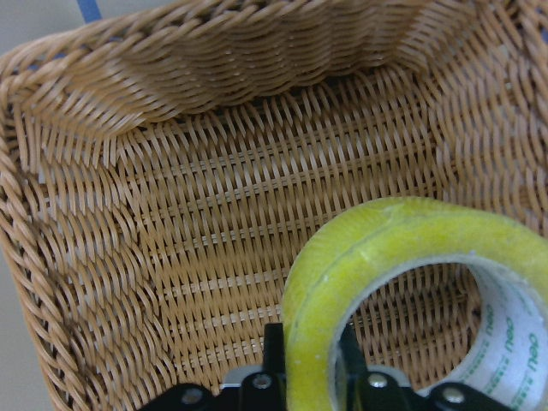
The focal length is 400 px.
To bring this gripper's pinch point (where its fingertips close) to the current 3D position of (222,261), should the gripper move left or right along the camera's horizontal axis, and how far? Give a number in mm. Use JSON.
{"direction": "left", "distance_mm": 44}

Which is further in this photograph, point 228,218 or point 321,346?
point 228,218

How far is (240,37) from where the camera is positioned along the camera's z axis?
0.559ft

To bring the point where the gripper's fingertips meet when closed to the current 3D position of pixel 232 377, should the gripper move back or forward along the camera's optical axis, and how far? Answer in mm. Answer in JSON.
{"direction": "back", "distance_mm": 39}

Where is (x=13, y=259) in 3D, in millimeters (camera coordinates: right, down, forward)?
(-116, 23, 175)

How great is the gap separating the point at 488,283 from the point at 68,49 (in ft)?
0.673

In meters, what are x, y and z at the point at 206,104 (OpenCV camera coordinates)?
(-0.037, -0.055, 0.213)

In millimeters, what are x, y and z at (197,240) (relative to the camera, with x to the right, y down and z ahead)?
(-45, 19, 227)

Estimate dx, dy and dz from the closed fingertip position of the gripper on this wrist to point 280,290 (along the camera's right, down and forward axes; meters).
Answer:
(-0.010, -0.009, 0.069)

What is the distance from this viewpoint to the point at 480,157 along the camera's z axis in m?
0.198

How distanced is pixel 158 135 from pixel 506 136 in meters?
0.176

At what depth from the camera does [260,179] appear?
0.224 meters

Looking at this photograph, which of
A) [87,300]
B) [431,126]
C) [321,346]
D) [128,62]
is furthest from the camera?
[431,126]

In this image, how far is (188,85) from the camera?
0.640 feet

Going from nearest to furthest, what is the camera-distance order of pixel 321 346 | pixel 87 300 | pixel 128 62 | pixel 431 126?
pixel 321 346
pixel 128 62
pixel 87 300
pixel 431 126

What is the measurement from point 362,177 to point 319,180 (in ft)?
0.081

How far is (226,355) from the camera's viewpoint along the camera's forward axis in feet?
0.771

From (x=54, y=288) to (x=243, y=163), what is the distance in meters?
0.112

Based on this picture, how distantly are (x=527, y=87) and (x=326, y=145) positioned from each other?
3.80 inches

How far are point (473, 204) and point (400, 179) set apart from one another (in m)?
0.040

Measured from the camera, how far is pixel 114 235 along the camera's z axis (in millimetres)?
215

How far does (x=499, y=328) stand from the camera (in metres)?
0.179

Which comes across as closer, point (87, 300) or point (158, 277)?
point (87, 300)

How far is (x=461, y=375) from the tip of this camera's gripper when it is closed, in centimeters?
8.9

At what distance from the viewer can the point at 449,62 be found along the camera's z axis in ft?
0.642

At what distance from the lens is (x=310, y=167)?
0.738 ft

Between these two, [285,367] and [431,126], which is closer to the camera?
[285,367]
